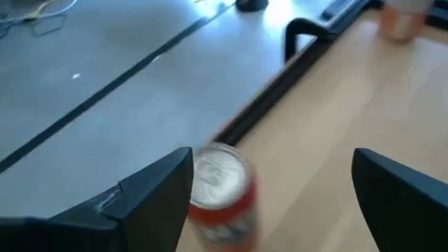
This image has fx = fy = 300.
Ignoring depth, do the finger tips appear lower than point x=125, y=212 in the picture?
No.
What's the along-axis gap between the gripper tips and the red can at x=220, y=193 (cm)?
Roughly 7.9 cm.
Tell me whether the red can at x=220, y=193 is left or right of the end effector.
Should be left.
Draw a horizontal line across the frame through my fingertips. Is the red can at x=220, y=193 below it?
Yes.
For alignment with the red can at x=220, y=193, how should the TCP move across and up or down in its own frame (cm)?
It's 2.2 cm to the left and 6.9 cm down.
